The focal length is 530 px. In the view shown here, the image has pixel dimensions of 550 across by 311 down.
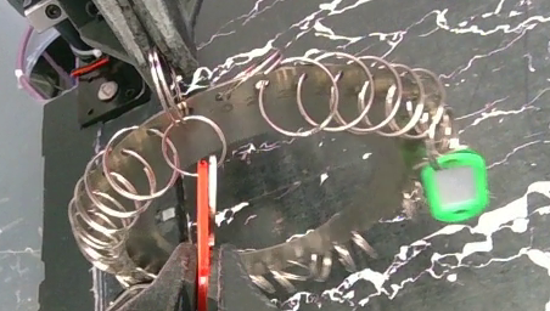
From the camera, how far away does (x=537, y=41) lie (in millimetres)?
330

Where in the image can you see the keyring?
(258, 126)

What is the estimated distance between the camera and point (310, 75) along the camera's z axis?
0.153 metres

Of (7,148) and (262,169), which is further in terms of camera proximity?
(7,148)

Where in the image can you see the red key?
[203, 213]

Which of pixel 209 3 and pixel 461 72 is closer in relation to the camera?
pixel 461 72

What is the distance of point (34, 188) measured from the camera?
1.422 ft

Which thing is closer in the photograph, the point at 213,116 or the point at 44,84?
the point at 213,116

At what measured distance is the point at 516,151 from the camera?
11.77 inches

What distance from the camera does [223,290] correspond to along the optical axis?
10.2cm

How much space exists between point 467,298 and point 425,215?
51 mm

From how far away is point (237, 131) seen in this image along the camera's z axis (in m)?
0.155

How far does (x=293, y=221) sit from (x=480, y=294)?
112 mm

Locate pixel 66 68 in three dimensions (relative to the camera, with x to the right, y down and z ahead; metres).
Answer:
(-0.205, -0.085, 0.509)

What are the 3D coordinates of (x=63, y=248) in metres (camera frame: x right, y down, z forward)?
(-0.161, 0.071, 0.386)

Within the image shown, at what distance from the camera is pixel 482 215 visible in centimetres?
28.7

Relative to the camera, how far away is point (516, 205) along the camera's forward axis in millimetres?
283

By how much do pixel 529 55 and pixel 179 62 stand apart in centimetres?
25.5

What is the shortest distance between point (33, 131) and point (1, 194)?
0.066 metres
